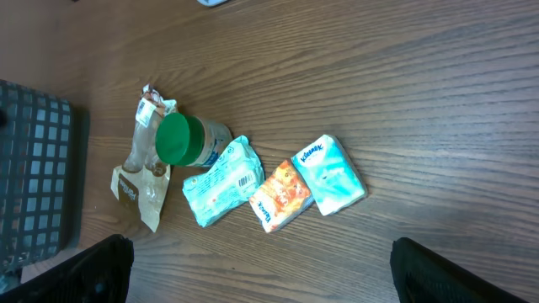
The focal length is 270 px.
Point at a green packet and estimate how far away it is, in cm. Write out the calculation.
Position in the image: (217, 189)
Edge pixels: (192, 209), (257, 156)
Size in the image = √((257 − 192)² + (209 − 156)²) = 84 px
Real size ≈ 11.6 cm
Depth = focal length × real size ÷ size in the image = 270 × 11.6 ÷ 84 = 37.3 cm
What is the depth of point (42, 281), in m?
0.062
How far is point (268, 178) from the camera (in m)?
0.327
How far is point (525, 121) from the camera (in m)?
0.225
